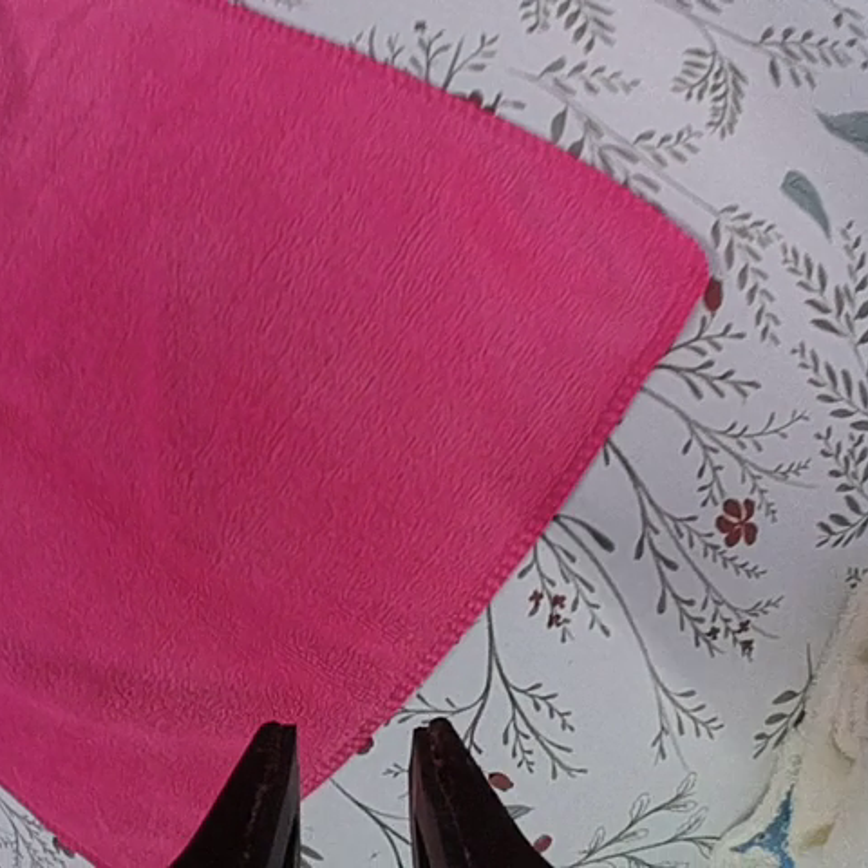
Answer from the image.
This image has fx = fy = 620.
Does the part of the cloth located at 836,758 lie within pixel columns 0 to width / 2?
no

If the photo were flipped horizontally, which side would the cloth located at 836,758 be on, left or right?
left

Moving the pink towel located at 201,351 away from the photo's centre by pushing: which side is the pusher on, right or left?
right

